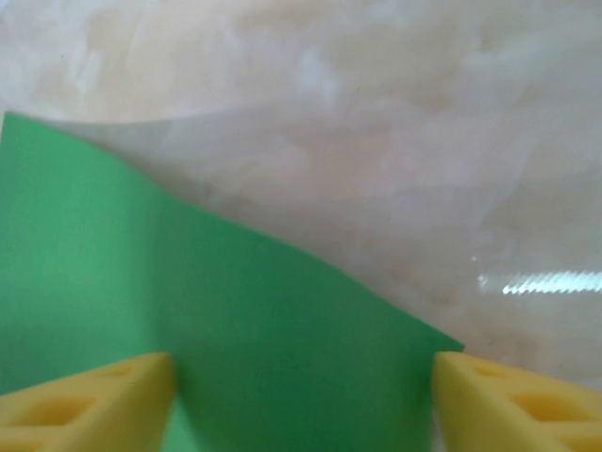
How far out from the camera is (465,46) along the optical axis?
9.3 cm

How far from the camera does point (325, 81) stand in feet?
0.335

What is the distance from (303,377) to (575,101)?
96mm

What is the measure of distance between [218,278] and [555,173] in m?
0.090

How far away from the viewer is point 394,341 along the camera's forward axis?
0.094 m

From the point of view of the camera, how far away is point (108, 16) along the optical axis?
0.397 feet

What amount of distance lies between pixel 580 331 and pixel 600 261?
0.055 feet

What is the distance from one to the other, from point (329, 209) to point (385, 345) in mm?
38

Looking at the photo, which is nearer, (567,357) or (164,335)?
(567,357)

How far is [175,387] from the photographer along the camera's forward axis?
0.102 meters

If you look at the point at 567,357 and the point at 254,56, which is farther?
the point at 254,56

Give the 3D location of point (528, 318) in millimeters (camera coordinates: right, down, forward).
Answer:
(54, 22, 87)

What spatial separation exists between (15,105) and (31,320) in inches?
2.98

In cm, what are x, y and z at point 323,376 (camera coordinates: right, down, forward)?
(0.6, 4.0, 9.8)

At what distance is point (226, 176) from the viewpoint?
11.0 centimetres

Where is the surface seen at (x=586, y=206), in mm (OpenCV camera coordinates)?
(66, -5, 85)

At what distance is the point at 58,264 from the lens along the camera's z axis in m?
0.121

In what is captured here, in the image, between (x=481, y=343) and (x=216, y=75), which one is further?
(x=216, y=75)

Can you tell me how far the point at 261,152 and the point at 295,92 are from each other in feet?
0.063

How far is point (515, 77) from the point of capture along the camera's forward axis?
90mm

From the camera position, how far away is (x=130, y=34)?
0.119 meters
